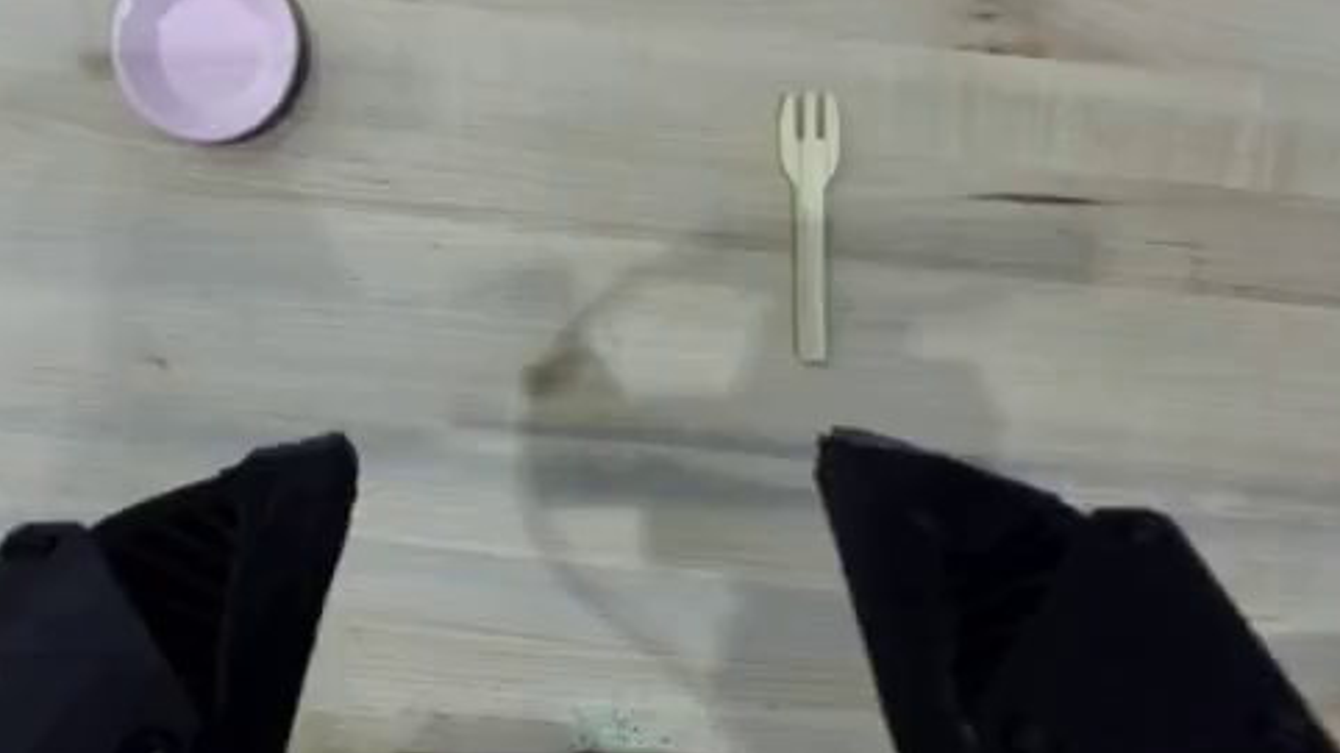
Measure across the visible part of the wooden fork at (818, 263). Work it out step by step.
True size ≈ 11.4 cm
Endpoints: (806, 91), (825, 360)
Apparent size = √((825 - 806)² + (360 - 91)²) = 270 px
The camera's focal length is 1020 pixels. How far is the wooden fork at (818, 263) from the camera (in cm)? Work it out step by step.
Distance = focal length × true size / apparent size = 1020 × 11.4 / 270 = 43.1 cm
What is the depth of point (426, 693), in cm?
46.3
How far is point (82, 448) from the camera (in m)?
0.457
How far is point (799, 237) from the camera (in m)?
0.434
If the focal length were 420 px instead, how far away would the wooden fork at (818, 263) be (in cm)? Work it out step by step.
Distance = focal length × true size / apparent size = 420 × 11.4 / 270 = 17.7 cm
